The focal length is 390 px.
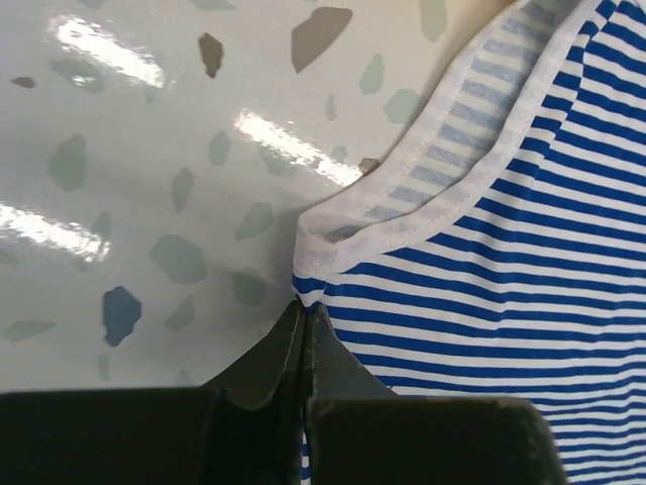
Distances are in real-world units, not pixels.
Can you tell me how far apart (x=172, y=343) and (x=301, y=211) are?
0.221 ft

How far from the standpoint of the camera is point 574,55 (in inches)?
6.07

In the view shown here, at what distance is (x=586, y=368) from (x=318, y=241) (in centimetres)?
17.1

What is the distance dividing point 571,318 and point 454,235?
0.282 feet

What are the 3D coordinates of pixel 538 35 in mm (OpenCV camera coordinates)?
(83, -83, 154)

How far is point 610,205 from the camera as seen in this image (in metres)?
0.184

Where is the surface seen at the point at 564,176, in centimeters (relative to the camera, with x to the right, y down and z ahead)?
(10.3, -3.1, 17.1)

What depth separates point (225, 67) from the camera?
0.126 meters

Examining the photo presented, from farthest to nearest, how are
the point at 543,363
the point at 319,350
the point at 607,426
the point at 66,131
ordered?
the point at 607,426
the point at 543,363
the point at 66,131
the point at 319,350

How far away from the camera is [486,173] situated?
15.7 cm

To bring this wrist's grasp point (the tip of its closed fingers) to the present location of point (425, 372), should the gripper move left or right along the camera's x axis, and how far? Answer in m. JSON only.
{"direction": "right", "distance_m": 0.052}

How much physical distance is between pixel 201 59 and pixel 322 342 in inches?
3.72

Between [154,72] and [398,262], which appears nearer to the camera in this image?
[154,72]

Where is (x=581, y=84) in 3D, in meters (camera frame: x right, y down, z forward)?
(0.105, -0.067, 0.161)

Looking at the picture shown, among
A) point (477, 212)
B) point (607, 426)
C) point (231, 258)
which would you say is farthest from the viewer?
point (607, 426)

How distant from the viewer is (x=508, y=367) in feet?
0.627

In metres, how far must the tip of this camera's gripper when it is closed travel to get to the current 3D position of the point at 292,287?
0.011

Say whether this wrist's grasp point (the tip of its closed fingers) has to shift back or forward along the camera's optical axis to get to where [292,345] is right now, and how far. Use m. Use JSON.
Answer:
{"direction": "back", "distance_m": 0.049}

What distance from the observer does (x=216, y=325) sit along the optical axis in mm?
147

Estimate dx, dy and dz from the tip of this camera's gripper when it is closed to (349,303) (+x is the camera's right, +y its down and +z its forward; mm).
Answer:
(16, -1, 9)

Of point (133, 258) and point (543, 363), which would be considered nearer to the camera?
point (133, 258)

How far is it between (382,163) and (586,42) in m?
0.096

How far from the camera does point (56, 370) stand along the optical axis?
0.132 m

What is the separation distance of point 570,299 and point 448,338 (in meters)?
0.069

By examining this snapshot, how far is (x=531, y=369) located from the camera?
196 millimetres

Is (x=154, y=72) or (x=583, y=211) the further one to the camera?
(x=583, y=211)

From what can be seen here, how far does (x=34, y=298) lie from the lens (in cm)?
12.5
